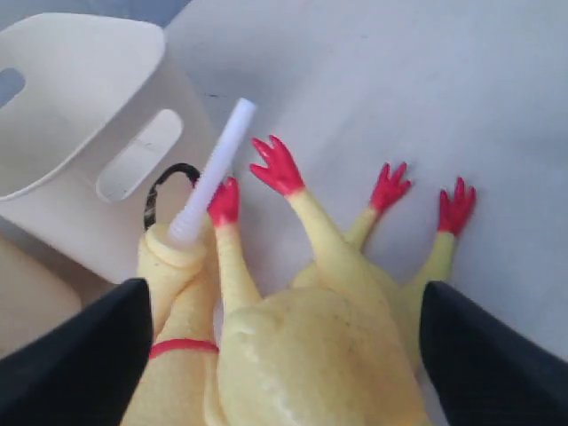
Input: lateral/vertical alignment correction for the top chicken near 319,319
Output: 1.3 cm right, 3.3 cm down
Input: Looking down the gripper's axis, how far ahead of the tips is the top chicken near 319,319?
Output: 3.9 cm
